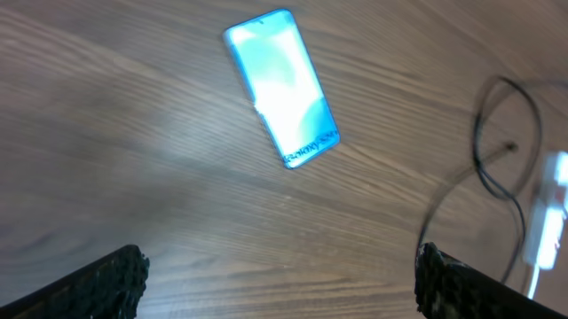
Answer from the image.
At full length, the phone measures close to 16 centimetres.
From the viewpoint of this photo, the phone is 29 centimetres away.
